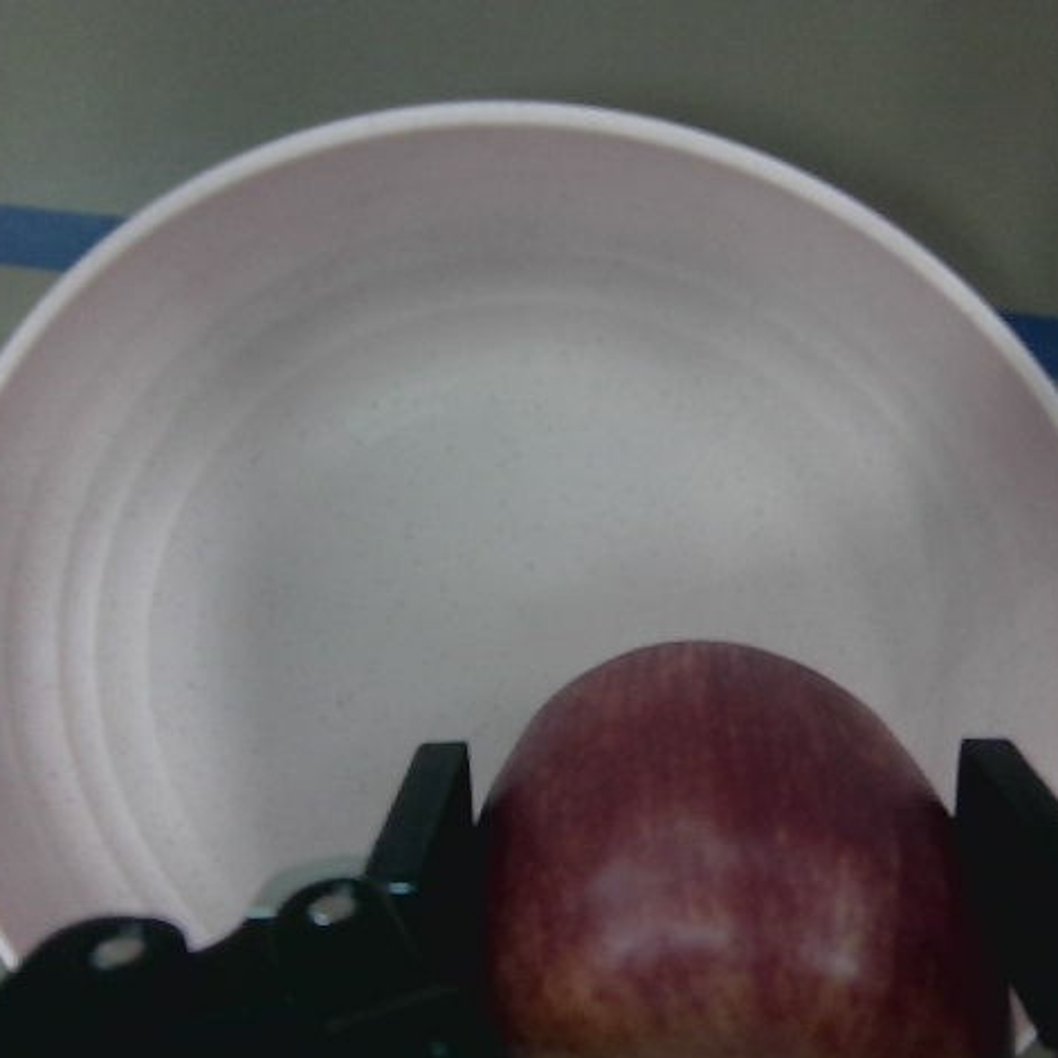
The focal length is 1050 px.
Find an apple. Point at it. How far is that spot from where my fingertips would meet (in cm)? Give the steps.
Where the fingertips would meet: pixel (714, 790), depth: about 15.9 cm
Apple: pixel (722, 859), depth: about 11.9 cm
Forward = object depth - fingertip depth = 11.9 - 15.9 = -4.0 cm
Right of the fingertips: about -0.2 cm
Down from the fingertips: about -0.2 cm
Straight-line distance = sqrt(forward^2 + right^2 + down^2) = sqrt((-4.0)^2 + (-0.2)^2 + (-0.2)^2) = 4.0 cm
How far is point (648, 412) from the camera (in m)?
0.176
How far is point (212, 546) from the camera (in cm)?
18.4
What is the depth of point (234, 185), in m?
0.145
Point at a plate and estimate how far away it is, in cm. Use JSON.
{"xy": [448, 405], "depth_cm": 17.6}
